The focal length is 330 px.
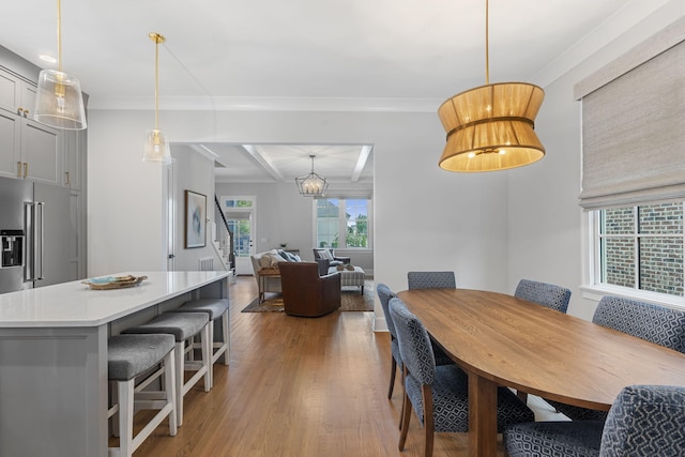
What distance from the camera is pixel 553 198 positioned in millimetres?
3279

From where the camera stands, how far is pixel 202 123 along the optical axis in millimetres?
4004

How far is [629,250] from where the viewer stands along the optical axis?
2605 millimetres

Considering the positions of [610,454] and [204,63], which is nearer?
[610,454]

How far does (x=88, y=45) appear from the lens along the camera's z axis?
114 inches

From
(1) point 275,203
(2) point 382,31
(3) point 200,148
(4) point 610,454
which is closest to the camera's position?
(4) point 610,454

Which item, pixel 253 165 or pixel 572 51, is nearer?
pixel 572 51

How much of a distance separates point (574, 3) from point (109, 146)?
474 cm

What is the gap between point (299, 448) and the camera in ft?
6.27

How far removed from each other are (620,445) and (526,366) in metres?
0.44

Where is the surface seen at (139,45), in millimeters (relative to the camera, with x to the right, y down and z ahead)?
(-1758, -1586, 2883)

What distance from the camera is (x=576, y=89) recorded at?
2.87 metres

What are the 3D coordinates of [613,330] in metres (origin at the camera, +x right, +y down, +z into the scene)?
(1.39, 0.52, 1.70)

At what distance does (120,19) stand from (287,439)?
3215 millimetres

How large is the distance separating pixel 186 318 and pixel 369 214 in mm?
7533

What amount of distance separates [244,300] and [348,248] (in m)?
4.01

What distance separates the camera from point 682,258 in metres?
2.20

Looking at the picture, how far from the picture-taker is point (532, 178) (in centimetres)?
362

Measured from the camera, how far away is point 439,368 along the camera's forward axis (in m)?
1.90

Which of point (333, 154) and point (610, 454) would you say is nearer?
point (610, 454)

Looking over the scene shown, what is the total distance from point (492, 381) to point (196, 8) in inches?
116

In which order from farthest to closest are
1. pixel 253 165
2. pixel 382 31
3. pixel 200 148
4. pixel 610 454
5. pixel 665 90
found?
1. pixel 253 165
2. pixel 200 148
3. pixel 382 31
4. pixel 665 90
5. pixel 610 454

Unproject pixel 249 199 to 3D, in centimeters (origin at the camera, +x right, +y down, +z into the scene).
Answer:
(-262, -82, 941)
